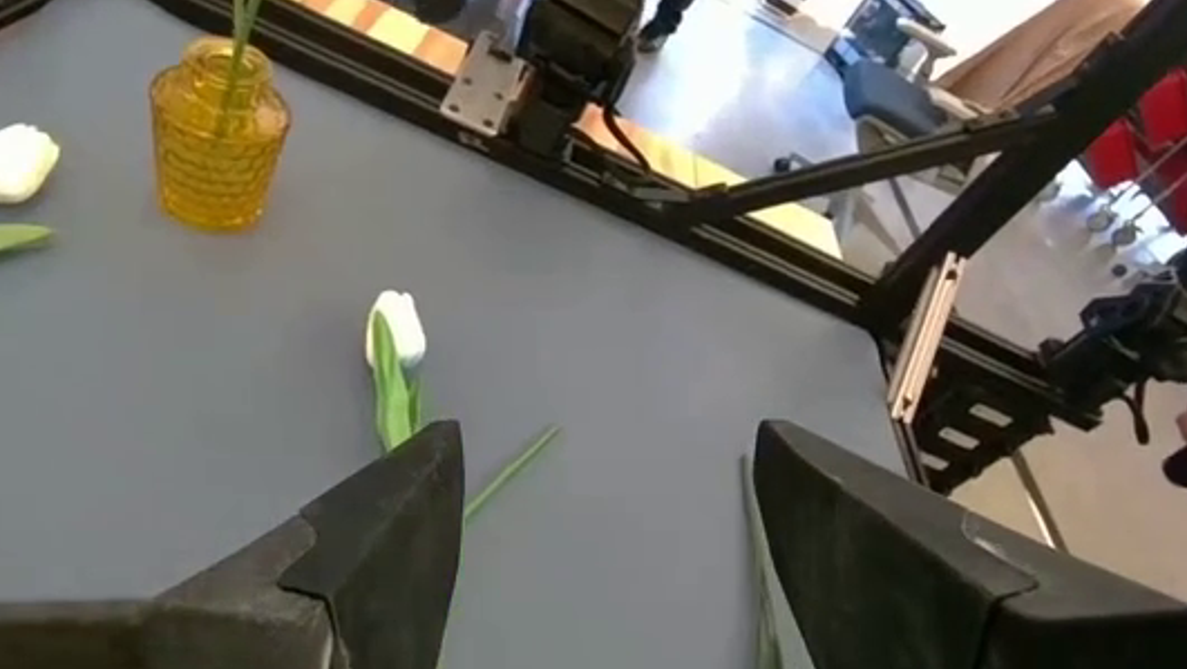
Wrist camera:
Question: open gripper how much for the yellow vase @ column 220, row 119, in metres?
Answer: 0.069 m.

